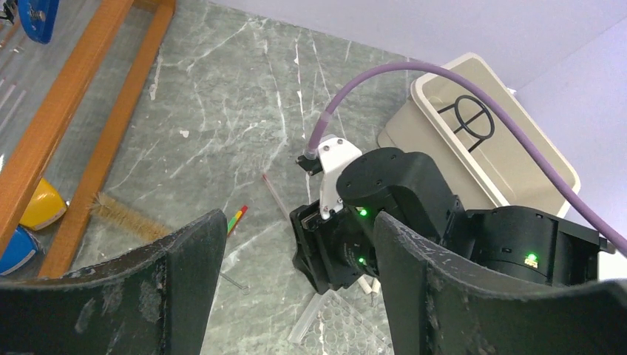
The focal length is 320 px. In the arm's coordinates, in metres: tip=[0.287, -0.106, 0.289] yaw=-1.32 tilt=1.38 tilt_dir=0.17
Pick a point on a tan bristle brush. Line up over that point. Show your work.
Tan bristle brush: at (109, 211)
Spot straight below the gripper: (213, 293)
Gap right in the image ~ -0.128 m
Gap up in the image ~ 0.074 m
Image right, in the arm's axes = (cos(yaw), sin(yaw)) = (cos(-1.32), sin(-1.32)) = (0.248, -0.969)
Image up, in the arm's axes = (-sin(yaw), cos(yaw)) = (0.969, 0.248)
Move = gap right * image right + gap up * image up = -0.128 * (0.248, -0.969) + 0.074 * (0.969, 0.248) = (0.040, 0.142) m
Target = tip + move = (0.287, -0.106) + (0.040, 0.142) = (0.327, 0.036) m
Distance to move = sqrt(0.040**2 + 0.142**2) = 0.148 m
Lined up already (within 0.02 m)? 0.148 >= 0.02, so no
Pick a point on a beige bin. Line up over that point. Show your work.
Beige bin: at (423, 133)
Spot straight below the gripper: (213, 293)
Gap right in the image ~ 0.253 m
Gap up in the image ~ 0.228 m
Image right, in the arm's axes = (cos(yaw), sin(yaw)) = (cos(-1.32), sin(-1.32)) = (0.248, -0.969)
Image up, in the arm's axes = (-sin(yaw), cos(yaw)) = (0.969, 0.248)
Move = gap right * image right + gap up * image up = 0.253 * (0.248, -0.969) + 0.228 * (0.969, 0.248) = (0.284, -0.189) m
Target = tip + move = (0.287, -0.106) + (0.284, -0.189) = (0.571, -0.295) m
Distance to move = sqrt(0.284**2 + (-0.189)**2) = 0.341 m
Lined up already (within 0.02 m)? 0.341 >= 0.02, so no
